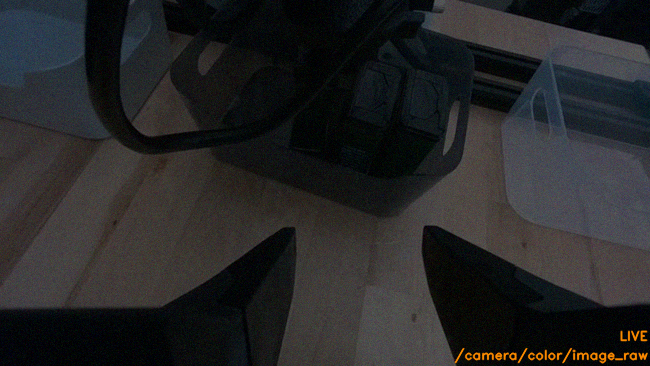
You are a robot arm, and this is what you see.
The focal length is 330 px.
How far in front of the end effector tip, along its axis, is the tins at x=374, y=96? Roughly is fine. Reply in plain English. About 0.12m.
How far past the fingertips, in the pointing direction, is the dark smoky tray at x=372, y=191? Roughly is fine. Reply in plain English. Still 0.12m.
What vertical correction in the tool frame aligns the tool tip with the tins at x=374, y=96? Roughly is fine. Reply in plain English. Just 0.03m up.
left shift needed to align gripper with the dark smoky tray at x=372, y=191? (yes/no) No.
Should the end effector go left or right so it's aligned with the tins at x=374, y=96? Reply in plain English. From what I can see, right.
